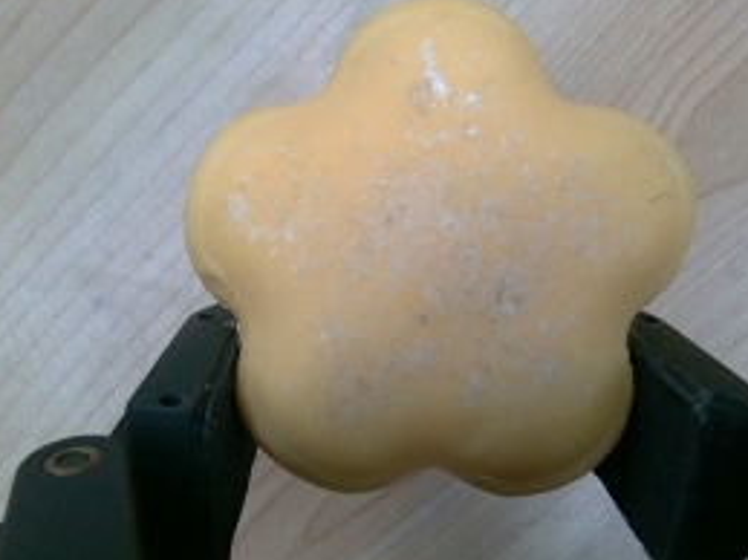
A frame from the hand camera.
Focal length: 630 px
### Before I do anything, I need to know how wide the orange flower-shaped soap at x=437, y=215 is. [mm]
59

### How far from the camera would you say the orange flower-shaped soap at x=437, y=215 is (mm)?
68

